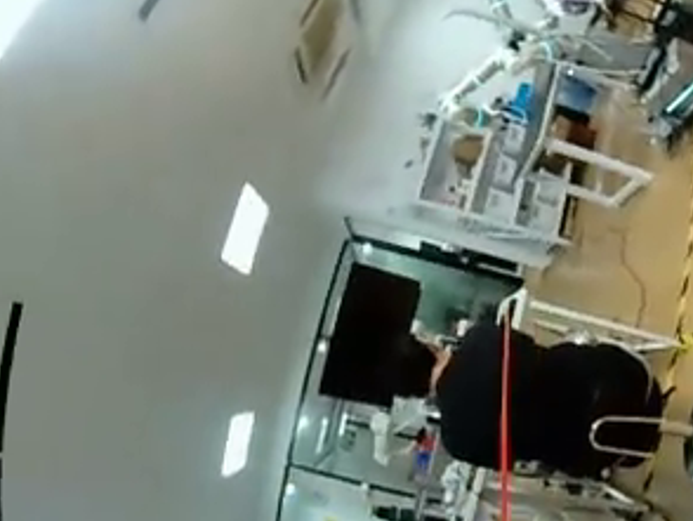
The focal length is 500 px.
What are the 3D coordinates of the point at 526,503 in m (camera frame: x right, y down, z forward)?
(0.673, 0.957, 1.692)

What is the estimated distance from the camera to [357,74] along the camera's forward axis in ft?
16.71

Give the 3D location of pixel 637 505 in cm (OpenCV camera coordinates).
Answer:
(115.0, 100.5, 159.4)

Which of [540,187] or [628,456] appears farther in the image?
[540,187]

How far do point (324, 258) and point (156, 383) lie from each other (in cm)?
302.3

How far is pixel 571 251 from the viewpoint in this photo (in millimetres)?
4014

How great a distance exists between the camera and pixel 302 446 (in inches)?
231.04

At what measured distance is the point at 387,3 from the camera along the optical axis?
16.709 ft

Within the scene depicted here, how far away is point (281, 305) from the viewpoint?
5075mm

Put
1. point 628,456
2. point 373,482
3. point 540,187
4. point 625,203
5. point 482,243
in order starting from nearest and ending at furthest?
point 628,456, point 625,203, point 540,187, point 482,243, point 373,482

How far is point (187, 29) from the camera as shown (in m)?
2.30

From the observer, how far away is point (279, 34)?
3.25 m

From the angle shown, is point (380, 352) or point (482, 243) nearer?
point (380, 352)

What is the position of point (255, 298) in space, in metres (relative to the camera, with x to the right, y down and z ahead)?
(-0.816, 0.309, 4.388)

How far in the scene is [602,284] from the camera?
299.9 centimetres

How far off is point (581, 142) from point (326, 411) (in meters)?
4.16

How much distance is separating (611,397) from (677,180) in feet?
5.33

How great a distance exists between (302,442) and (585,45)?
17.261 ft

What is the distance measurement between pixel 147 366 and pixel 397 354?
1.97m

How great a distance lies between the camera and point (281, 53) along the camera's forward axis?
3418 mm

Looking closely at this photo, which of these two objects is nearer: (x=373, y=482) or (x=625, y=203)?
(x=625, y=203)

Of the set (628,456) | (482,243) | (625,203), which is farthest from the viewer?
(482,243)

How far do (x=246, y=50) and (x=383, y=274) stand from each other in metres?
1.77
